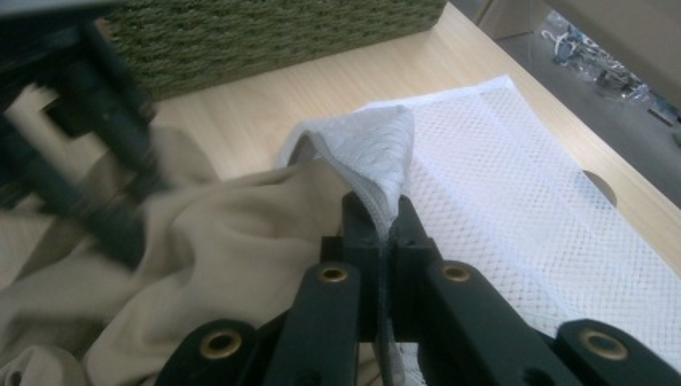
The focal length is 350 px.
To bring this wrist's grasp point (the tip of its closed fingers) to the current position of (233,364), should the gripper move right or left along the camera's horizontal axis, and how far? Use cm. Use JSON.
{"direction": "left", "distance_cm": 2.5}

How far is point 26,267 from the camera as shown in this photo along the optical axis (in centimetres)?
18.4

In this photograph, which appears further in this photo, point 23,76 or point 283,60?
point 283,60

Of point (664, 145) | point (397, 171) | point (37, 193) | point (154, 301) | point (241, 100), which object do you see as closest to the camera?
point (397, 171)

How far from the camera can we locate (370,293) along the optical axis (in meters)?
0.078

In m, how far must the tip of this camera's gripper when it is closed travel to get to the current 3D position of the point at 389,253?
0.031

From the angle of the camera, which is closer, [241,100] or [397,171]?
[397,171]

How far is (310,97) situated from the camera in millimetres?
318

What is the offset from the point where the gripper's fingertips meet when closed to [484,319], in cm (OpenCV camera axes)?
(1.4, 1.4, -5.6)

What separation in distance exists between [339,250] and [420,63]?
348 millimetres

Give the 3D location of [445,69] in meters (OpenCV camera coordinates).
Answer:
(0.118, -0.137, 0.388)

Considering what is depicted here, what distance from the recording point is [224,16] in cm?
25.5

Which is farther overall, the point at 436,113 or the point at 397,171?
the point at 436,113

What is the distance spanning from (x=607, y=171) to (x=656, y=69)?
3.820ft

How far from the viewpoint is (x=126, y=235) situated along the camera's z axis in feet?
0.510

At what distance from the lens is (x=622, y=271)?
0.971 feet

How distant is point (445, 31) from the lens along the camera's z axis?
430 millimetres

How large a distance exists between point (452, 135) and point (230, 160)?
20.5 cm

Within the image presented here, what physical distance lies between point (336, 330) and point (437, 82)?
1.194 feet

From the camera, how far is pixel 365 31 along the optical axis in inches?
13.99

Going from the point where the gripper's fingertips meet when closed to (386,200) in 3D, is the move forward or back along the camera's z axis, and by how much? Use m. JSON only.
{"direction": "back", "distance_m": 0.021}

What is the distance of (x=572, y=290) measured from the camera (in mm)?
274

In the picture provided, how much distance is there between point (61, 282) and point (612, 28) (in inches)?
62.64

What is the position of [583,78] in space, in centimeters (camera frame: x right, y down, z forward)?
(118.5, -55.7, 168.2)

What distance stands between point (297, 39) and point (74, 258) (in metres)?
0.239

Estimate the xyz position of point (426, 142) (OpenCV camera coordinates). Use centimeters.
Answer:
(7.9, -4.6, 32.1)

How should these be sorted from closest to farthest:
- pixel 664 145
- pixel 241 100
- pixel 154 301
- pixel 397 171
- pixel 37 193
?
1. pixel 397 171
2. pixel 37 193
3. pixel 154 301
4. pixel 241 100
5. pixel 664 145
